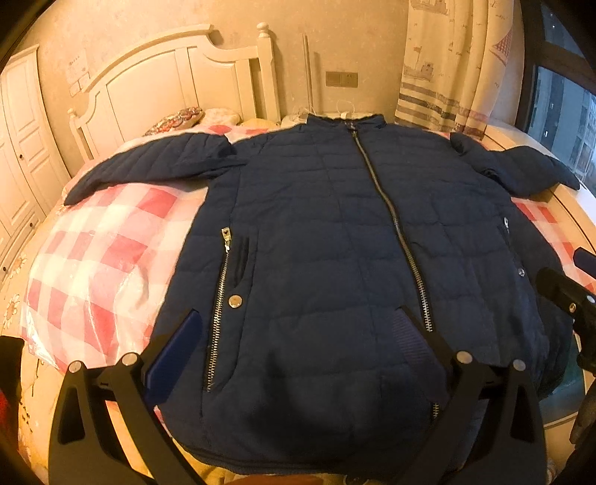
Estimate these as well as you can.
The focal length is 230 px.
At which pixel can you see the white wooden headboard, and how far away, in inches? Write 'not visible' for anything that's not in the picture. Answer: (168, 75), 34 inches
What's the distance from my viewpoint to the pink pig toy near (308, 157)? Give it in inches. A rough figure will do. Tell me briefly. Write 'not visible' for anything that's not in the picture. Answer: not visible
